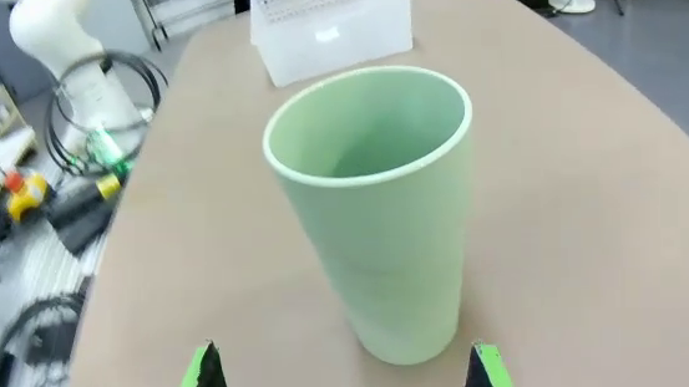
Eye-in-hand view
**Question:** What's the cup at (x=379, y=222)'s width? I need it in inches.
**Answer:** I'd say 2.9 in.

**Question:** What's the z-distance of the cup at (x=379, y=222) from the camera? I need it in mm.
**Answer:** It's 168 mm away.

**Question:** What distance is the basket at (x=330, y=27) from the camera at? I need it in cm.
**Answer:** The basket at (x=330, y=27) sits about 51.3 cm away.

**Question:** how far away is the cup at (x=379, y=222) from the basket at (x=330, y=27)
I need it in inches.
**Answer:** Just about 16.5 in.

